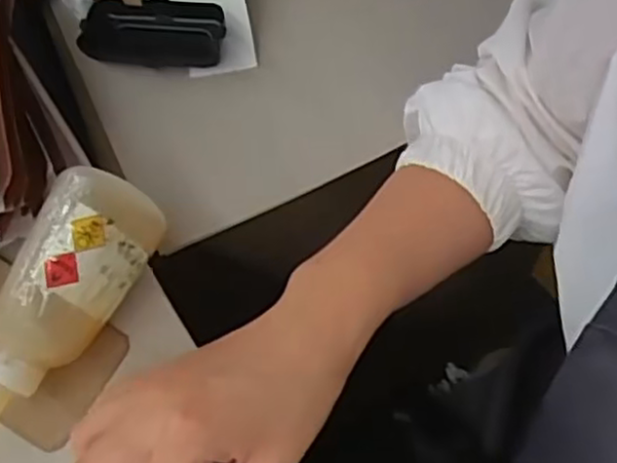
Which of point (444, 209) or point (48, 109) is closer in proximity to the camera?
point (444, 209)

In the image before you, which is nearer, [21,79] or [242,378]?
[242,378]

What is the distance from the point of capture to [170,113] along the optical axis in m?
0.54

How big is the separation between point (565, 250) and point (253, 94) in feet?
0.98

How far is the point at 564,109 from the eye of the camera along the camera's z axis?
0.37 m

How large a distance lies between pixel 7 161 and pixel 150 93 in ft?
0.53

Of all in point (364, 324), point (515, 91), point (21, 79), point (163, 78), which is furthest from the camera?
point (163, 78)

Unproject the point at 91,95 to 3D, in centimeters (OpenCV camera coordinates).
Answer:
(-16.8, -10.5, 52.7)

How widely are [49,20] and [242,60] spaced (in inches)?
6.74

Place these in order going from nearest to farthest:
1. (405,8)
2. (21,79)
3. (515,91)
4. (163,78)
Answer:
1. (515,91)
2. (21,79)
3. (163,78)
4. (405,8)

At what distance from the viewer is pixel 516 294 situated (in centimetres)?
69.0

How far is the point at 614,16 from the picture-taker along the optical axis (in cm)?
30.6

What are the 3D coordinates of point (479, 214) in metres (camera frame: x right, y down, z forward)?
(0.093, -0.010, 0.393)

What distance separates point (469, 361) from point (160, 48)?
404mm

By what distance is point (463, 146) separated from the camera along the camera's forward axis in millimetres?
398

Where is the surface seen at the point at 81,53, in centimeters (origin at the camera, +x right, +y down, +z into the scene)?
(-17.6, -13.7, 52.4)

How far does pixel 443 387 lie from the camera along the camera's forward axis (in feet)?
2.08

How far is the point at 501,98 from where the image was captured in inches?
15.19

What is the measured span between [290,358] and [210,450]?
0.05 meters

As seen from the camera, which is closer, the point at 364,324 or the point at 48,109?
the point at 364,324

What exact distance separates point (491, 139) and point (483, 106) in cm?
1.9

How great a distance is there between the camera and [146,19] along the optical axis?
532 mm

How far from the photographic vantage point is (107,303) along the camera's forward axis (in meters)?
0.38
